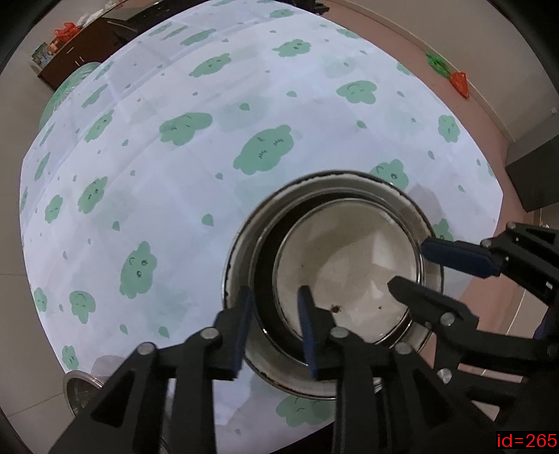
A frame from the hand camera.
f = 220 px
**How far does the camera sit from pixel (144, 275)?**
roughly 7.7in

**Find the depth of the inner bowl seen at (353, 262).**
roughly 6.6in

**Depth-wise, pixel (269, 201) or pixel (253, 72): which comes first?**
pixel (269, 201)

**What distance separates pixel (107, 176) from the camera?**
roughly 8.3in

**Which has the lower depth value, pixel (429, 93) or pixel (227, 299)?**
pixel (227, 299)

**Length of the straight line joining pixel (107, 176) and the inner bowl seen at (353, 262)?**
roughly 12.1in

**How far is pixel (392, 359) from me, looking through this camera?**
roughly 2.4in

